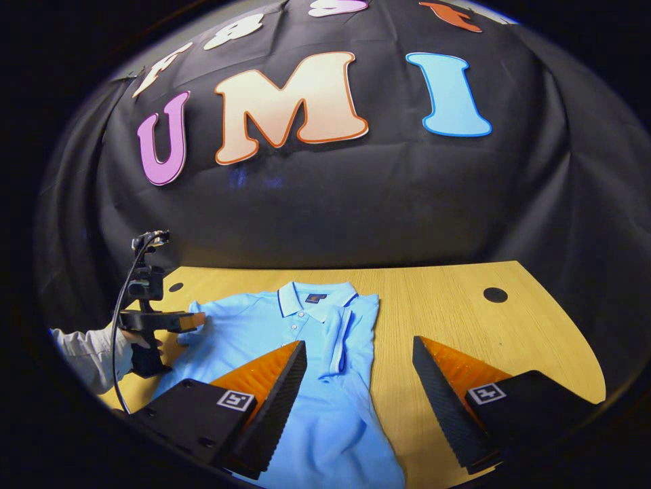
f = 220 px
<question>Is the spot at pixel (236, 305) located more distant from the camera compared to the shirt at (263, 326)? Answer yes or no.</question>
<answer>Yes</answer>
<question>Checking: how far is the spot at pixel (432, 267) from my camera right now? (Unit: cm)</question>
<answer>46.7 cm</answer>
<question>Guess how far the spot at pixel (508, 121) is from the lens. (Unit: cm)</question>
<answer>28.6 cm</answer>
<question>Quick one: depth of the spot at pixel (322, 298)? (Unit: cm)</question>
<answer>43.5 cm</answer>
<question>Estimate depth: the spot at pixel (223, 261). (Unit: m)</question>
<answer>0.597 m</answer>
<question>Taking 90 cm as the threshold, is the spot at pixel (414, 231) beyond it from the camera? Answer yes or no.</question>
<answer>No</answer>
